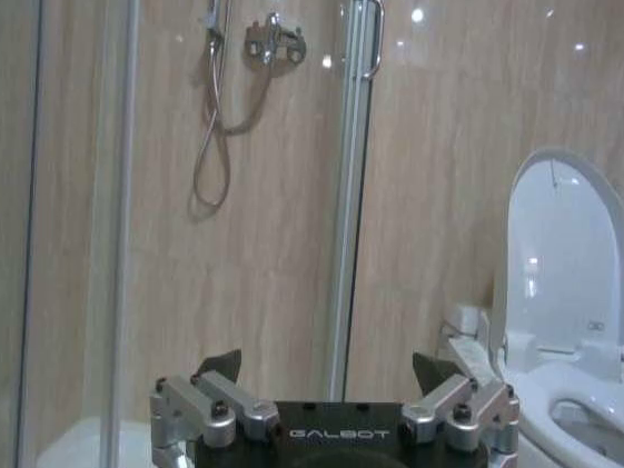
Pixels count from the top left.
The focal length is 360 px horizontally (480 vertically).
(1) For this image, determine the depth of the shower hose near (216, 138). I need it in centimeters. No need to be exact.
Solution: 123 centimeters.
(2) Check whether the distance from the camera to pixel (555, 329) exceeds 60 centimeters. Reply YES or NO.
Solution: YES.
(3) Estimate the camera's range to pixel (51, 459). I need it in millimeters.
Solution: 1039 millimeters.
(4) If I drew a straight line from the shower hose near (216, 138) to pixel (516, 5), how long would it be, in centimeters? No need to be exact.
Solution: 111 centimeters.
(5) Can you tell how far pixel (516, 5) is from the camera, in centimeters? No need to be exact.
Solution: 130 centimeters.
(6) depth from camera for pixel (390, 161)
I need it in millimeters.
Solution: 1275 millimeters.
